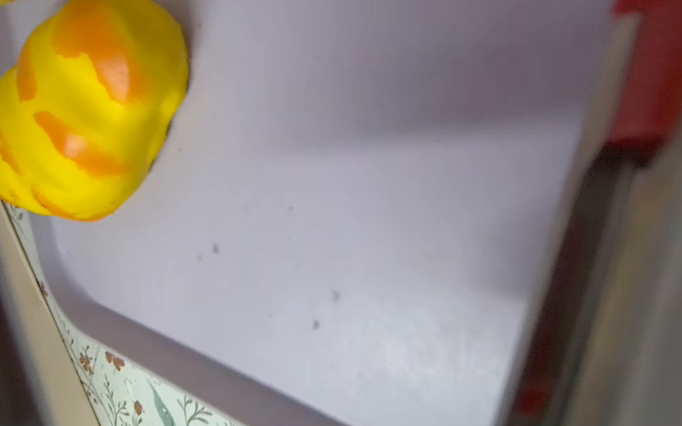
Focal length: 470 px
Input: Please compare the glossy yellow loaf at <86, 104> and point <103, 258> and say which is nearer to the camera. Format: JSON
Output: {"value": "glossy yellow loaf at <86, 104>"}
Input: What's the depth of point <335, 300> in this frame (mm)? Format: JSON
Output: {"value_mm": 147}
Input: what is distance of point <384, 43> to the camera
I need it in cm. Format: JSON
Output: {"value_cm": 11.6}
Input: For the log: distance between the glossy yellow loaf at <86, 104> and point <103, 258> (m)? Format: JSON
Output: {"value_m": 0.101}
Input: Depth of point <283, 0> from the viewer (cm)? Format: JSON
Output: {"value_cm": 12.5}
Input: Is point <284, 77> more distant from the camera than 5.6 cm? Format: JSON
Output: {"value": true}
